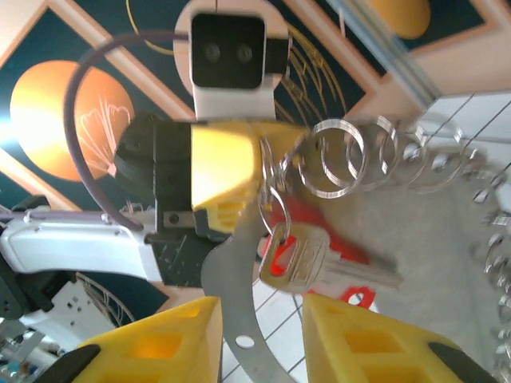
Operator: how much do i slide the jaws over and up or down so they're lined up on the key @ x=313, y=263
Answer in a sentence.
Robot: The lateral and vertical move bringing the gripper in line with the key @ x=313, y=263 is 0.7 inches right and 0.2 inches up.
Operator: how far forward along the tool axis is the key @ x=313, y=263 relative to the finger tips
Answer in a sentence.
Robot: Ignoring sideways offset, the key @ x=313, y=263 is ahead of the fingertips along the gripper's pointing direction by 0.7 inches.
